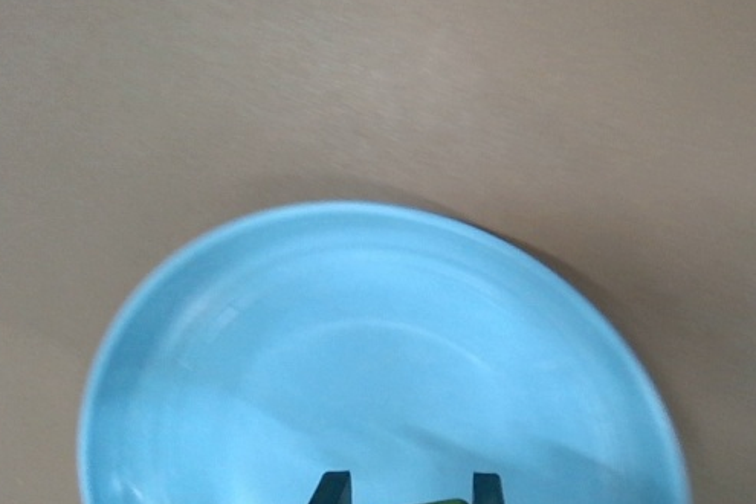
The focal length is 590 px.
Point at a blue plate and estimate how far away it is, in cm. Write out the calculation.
Location: (388, 344)
Opposite edges: (90, 385), (656, 392)
Size in the image = sqrt((656 - 90)**2 + (392 - 385)**2) = 566 px
Physical size ~ 17.7 cm
Depth = focal length * physical size / size in the image = 590 * 17.7 / 566 = 18.5 cm
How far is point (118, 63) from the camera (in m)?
0.194
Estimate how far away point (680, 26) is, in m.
0.166
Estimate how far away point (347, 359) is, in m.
0.196
